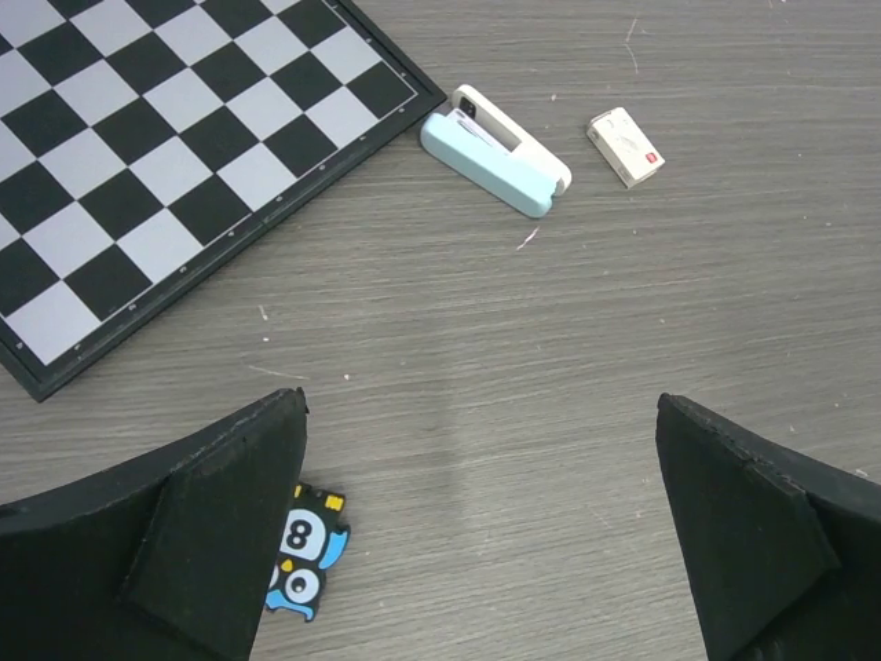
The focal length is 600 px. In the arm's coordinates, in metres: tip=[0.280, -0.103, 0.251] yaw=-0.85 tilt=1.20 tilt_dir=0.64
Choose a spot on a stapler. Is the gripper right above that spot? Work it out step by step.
Stapler: at (496, 153)
Where the gripper would land: (411, 479)
Gap right in the image ≈ 0.046 m
Gap up in the image ≈ 0.214 m
Image right, in the arm's axes = (cos(yaw), sin(yaw)) = (cos(-0.85), sin(-0.85)) = (0.660, -0.751)
Image up, in the arm's axes = (-sin(yaw), cos(yaw)) = (0.751, 0.660)
Move = gap right · image right + gap up · image up = 0.046 · (0.660, -0.751) + 0.214 · (0.751, 0.660) = (0.191, 0.107) m
New position = tip + move = (0.280, -0.103) + (0.191, 0.107) = (0.471, 0.004) m
Distance to move = √(0.191² + 0.107²) = 0.219 m
Lined up (within 0.02 m)? 0.219 ≥ 0.02, so no
